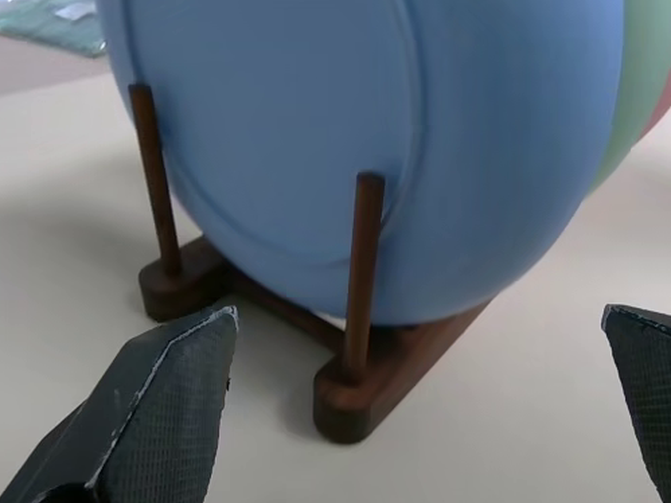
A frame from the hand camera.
Work out how much farther the spot at (358, 171) lies from the camera than the spot at (163, 498) does. In centimetres, please. 7.9cm
Is the spot at (413, 414) farther from the camera than the spot at (472, 143), or is it the other way around? the spot at (413, 414)
Estimate how far from the lens the spot at (631, 363) is. In centimetres, please. 8.9cm
depth check: the spot at (432, 110) vs the spot at (27, 8), which is farther the spot at (27, 8)
